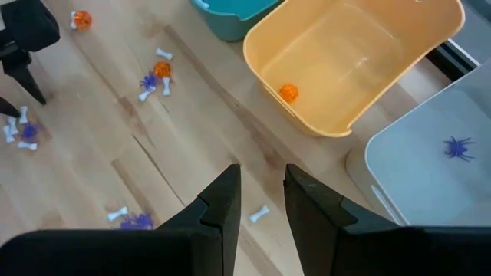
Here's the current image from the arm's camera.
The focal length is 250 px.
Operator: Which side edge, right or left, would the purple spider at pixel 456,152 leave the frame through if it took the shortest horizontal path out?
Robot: right
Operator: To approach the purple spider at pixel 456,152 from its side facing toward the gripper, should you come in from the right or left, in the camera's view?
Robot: left
